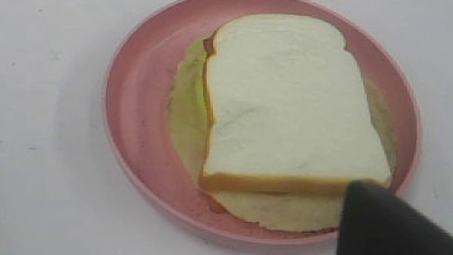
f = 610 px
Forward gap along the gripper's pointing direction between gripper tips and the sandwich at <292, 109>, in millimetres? 238 mm
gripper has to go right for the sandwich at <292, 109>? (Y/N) Y
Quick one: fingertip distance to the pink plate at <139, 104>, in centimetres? 30.9 cm
